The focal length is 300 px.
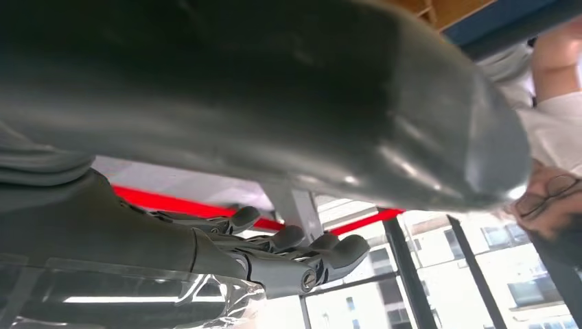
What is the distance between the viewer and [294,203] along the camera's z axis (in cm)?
141.6
